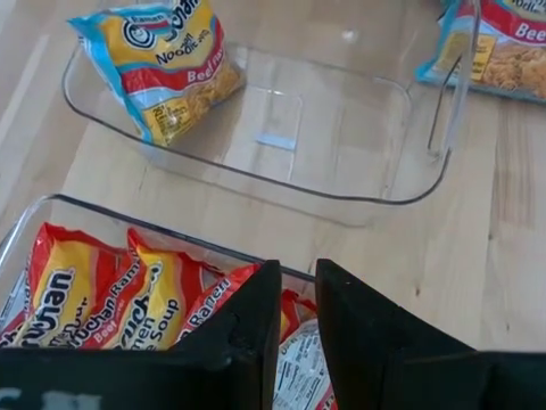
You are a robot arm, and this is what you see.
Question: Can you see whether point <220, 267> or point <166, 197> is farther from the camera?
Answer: Point <166, 197>, it's more distant.

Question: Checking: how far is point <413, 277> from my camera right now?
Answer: 11.9 inches, roughly.

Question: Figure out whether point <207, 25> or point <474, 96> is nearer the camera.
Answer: The closer one is point <207, 25>.

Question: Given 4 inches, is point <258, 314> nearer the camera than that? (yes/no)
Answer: Yes

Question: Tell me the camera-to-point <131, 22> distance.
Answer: Roughly 9.8 inches from the viewpoint.

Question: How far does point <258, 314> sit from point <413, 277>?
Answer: Roughly 10.3 inches.

